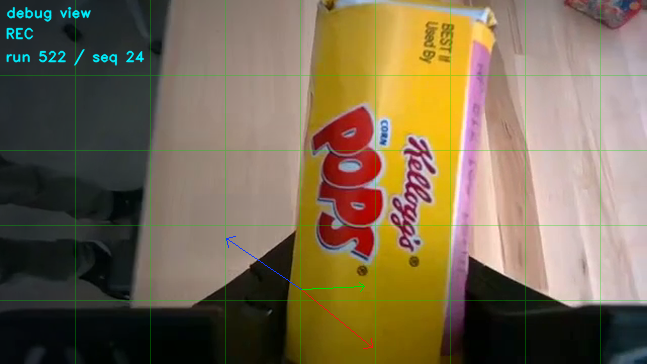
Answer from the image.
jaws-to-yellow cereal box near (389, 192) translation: Right 0.1 cm, up 3.1 cm and back 3.6 cm
